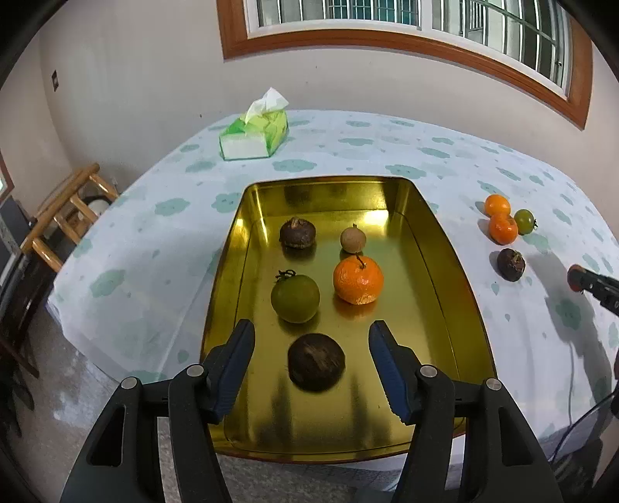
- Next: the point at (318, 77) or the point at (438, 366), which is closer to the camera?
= point at (438, 366)
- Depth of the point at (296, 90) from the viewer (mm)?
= 714
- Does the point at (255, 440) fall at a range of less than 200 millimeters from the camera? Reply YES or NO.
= YES
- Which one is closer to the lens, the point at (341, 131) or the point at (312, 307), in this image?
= point at (312, 307)
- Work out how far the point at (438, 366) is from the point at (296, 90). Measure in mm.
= 922
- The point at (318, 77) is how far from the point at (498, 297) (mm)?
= 855
